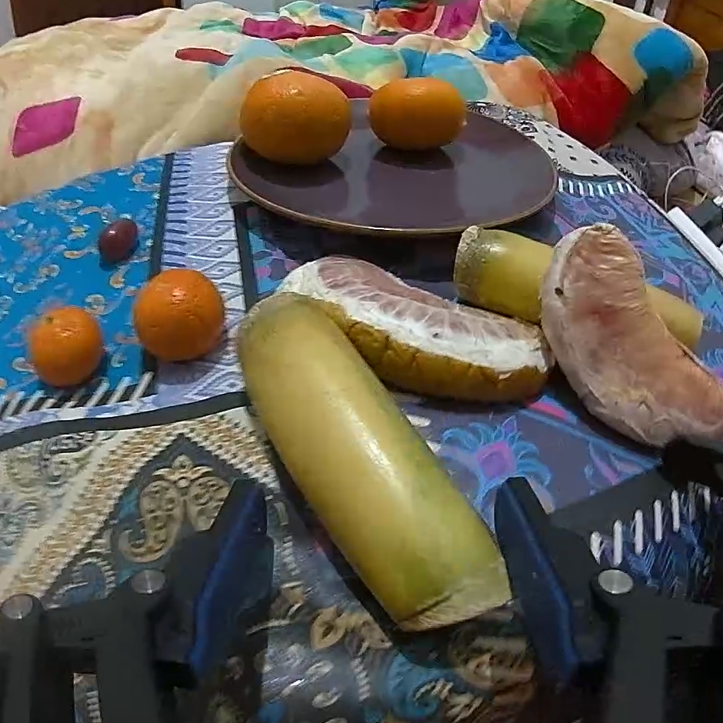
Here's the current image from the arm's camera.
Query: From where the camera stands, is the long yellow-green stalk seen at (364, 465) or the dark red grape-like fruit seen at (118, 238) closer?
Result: the long yellow-green stalk
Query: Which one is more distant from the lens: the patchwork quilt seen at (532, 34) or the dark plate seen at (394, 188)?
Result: the patchwork quilt
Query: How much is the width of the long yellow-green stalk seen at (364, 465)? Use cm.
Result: about 3.6 cm
